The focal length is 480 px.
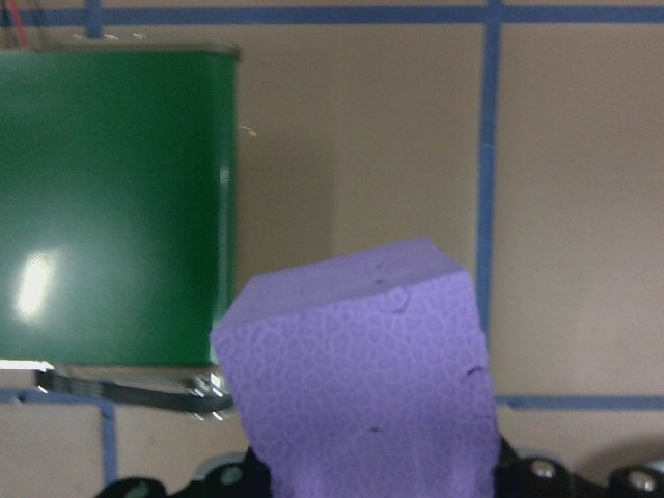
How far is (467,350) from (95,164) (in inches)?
8.80

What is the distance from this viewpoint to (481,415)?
115 mm

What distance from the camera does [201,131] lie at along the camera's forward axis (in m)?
0.254

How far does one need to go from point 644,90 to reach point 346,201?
190mm

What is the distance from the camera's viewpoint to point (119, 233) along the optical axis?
261 millimetres

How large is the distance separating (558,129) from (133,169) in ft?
0.807

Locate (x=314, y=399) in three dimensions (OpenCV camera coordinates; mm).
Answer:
(-5, 36, 114)

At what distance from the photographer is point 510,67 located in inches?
11.17

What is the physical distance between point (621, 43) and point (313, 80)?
18.3 cm

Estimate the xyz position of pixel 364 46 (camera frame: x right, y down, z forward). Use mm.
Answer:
(17, -120, 284)

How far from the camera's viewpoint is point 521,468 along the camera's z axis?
110mm

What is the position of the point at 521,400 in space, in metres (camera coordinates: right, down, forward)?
(0.121, 0.100, 0.314)

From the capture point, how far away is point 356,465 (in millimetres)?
116

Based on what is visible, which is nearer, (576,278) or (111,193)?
(111,193)

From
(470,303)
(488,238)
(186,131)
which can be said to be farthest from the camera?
(488,238)

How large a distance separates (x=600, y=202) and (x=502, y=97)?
8.9 centimetres

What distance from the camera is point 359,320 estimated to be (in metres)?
0.113

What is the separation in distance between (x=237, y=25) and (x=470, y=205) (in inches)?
6.96

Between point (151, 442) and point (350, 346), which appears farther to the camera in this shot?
point (151, 442)

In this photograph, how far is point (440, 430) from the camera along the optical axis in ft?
0.379

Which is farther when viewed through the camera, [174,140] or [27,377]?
[27,377]

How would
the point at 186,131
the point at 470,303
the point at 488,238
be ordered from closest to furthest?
the point at 470,303, the point at 186,131, the point at 488,238

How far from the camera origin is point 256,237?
11.84 inches
